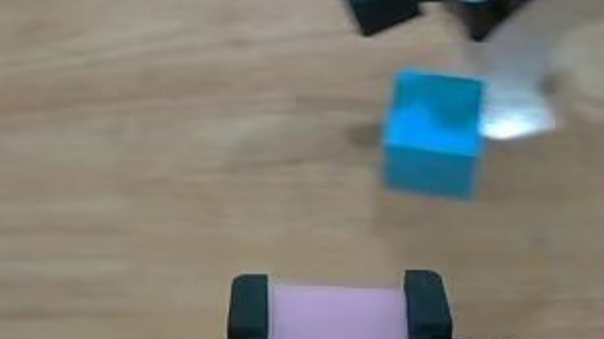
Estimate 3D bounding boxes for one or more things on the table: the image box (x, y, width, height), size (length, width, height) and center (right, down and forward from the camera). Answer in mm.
- blue cube: [383, 69, 101, 130]; [31, 30, 30]; [45, -10, 273] mm

